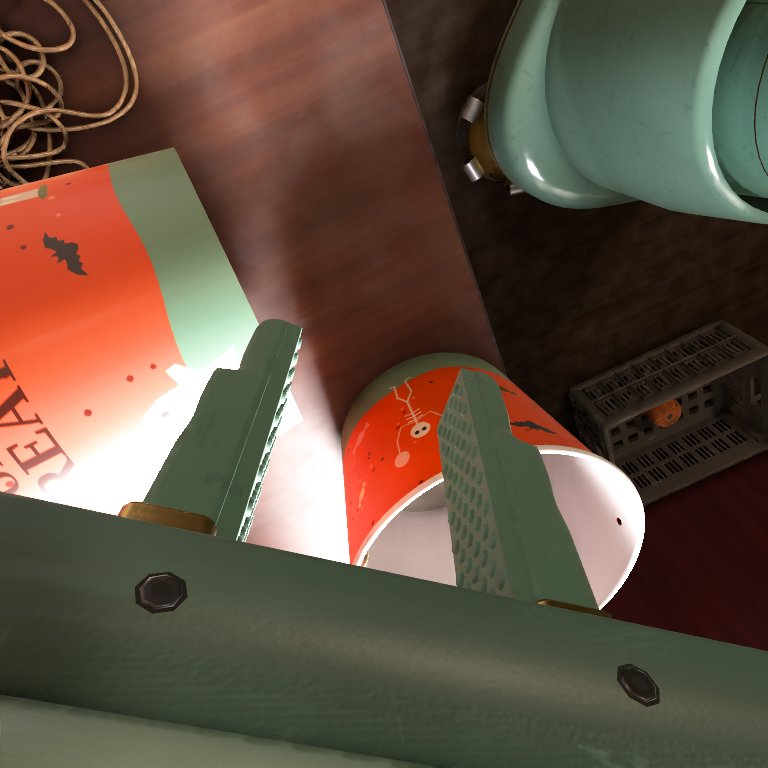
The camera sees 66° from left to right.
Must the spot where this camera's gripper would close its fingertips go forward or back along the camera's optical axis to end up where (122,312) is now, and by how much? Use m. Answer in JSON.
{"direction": "forward", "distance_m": 0.055}

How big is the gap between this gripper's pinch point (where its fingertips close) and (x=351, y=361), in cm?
24.9

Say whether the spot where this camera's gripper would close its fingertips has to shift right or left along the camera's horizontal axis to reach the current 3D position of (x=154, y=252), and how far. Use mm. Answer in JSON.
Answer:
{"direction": "left", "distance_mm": 80}

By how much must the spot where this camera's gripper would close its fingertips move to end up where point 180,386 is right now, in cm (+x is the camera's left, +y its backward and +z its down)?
(7.3, -6.7, 0.2)

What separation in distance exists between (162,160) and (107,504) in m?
0.14

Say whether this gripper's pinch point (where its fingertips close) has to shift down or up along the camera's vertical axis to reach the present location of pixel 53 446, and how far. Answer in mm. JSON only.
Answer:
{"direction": "down", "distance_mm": 23}

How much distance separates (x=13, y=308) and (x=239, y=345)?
0.08 meters

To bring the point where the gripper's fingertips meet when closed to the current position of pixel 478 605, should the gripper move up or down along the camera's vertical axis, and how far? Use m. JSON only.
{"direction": "down", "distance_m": 0.026}

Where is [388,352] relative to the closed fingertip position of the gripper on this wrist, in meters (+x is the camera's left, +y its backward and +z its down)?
(-0.006, -0.250, -0.020)

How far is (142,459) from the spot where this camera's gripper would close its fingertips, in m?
0.12

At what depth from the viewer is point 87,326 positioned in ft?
0.67

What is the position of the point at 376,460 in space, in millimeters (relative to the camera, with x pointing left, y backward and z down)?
(4, -339, 44)

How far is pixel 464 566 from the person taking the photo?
0.11 m

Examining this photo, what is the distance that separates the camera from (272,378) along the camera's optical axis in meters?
0.12

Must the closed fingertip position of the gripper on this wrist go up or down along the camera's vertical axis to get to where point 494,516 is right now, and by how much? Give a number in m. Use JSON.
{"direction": "down", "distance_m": 0.024}

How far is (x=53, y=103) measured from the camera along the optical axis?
0.940ft

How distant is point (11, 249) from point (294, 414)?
12.3 centimetres

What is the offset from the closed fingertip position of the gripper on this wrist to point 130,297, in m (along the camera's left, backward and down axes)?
(0.087, -0.056, -0.030)

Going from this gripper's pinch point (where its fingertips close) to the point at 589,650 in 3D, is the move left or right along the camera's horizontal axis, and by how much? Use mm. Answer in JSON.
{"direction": "right", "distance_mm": 26}

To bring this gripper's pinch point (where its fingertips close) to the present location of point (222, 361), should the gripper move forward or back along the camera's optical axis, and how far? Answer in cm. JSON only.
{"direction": "forward", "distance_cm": 7.1}
